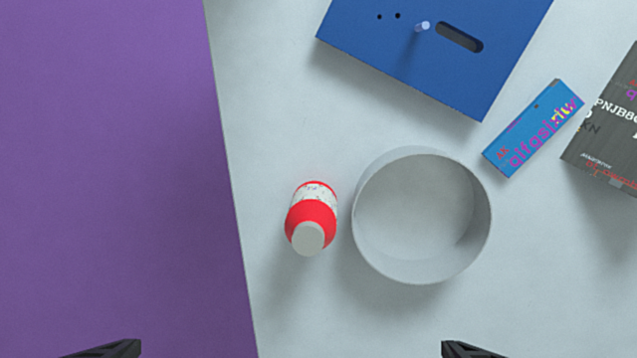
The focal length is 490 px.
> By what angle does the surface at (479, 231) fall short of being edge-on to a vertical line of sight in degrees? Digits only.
2
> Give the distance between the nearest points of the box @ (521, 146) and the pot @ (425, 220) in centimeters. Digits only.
2.3
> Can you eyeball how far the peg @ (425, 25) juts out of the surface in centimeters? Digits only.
4.8
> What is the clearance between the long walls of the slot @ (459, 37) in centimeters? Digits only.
1.3
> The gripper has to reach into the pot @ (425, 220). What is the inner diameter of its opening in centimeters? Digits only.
14.2
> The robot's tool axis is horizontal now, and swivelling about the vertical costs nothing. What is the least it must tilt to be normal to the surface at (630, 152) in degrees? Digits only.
51
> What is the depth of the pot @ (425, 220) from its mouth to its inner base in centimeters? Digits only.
5.5
